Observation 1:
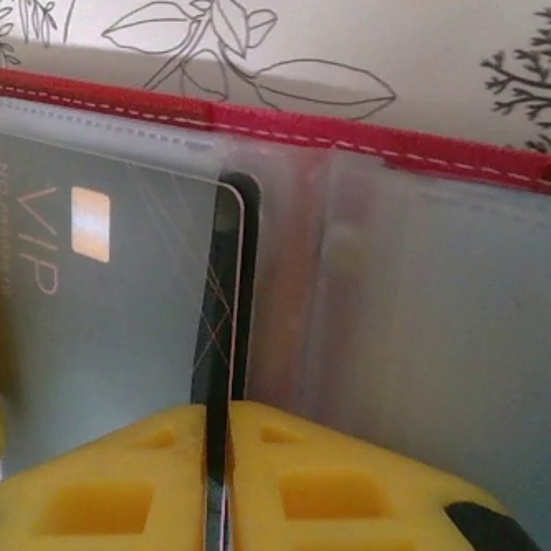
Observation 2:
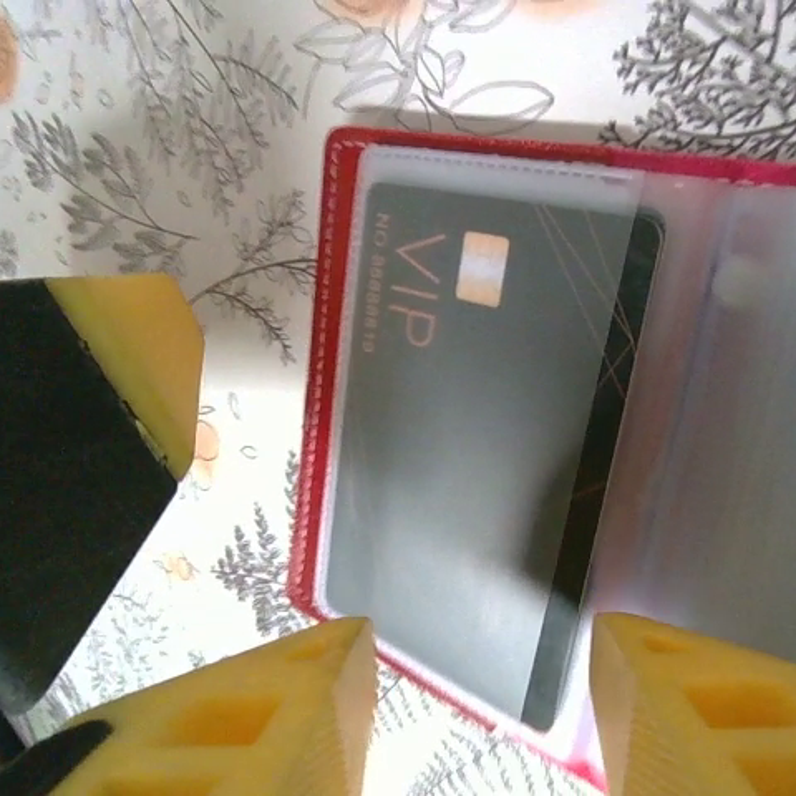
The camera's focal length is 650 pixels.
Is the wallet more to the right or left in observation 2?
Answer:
right
